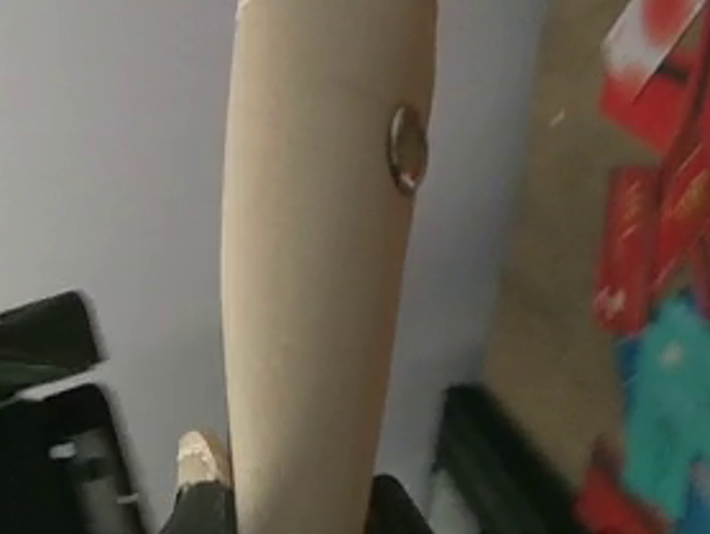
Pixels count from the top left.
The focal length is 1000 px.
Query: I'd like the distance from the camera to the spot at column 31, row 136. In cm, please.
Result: Looks like 69.8 cm.
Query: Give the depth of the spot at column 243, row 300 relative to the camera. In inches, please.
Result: Maybe 3.0 in.
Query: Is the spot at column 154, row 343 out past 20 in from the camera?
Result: yes
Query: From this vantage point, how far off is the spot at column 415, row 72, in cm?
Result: 7.8 cm from the camera.
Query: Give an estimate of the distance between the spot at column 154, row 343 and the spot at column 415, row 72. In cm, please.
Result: Looks like 71.5 cm.
